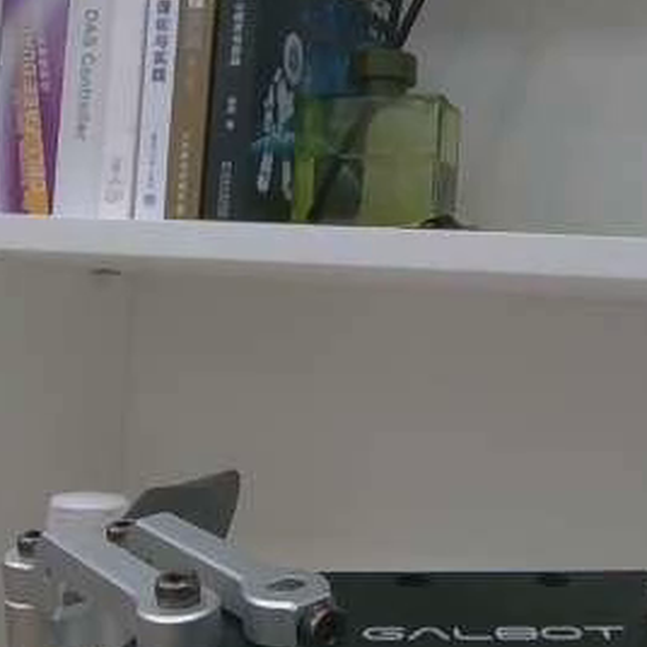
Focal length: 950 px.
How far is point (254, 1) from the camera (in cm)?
49.8
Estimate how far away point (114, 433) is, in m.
0.68
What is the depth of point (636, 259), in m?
0.40
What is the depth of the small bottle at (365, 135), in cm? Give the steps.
Actual size ≈ 9.3 cm
Edges: (298, 132), (457, 140)
Apparent size = √((457 - 298)² + (140 - 132)²) = 159 px
Depth = focal length · actual size / apparent size = 950 · 9.3 / 159 = 55.6 cm
